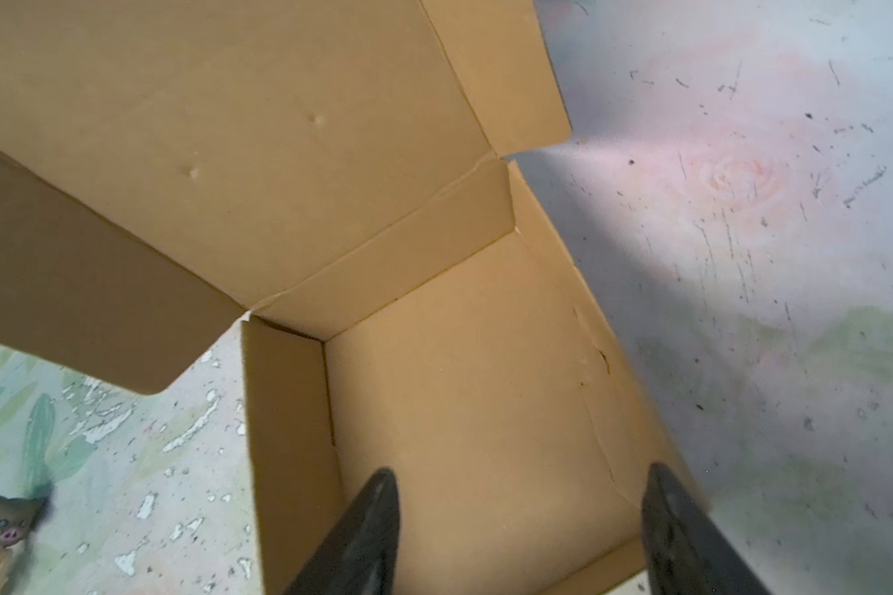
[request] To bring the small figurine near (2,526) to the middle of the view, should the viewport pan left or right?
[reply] left
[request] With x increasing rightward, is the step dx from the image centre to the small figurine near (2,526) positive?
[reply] no
